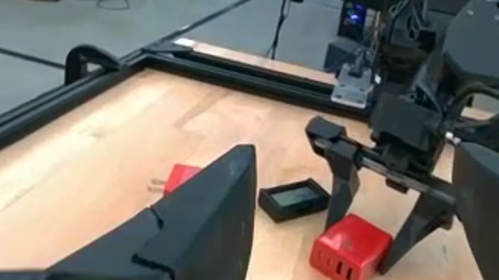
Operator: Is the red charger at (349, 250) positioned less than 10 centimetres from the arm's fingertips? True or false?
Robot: False
